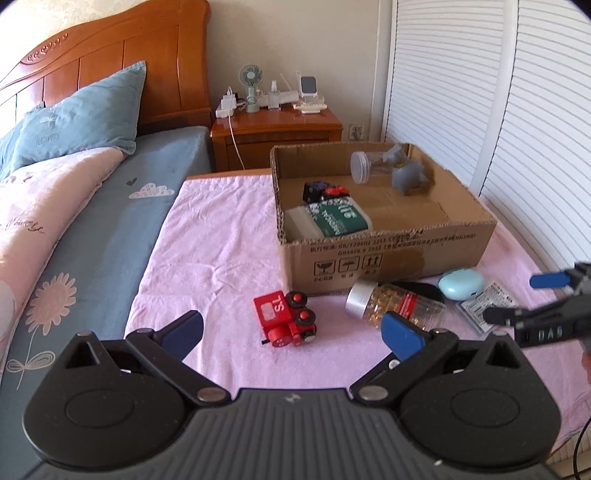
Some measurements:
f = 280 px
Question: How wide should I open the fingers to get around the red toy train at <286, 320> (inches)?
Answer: 1.9 inches

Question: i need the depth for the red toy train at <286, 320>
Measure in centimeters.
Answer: 23.4 centimeters

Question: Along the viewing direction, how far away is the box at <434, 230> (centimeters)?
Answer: 24.2 centimeters

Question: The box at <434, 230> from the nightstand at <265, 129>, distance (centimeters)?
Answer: 78.1 centimeters

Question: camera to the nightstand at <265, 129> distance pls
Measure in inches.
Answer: 34.5 inches

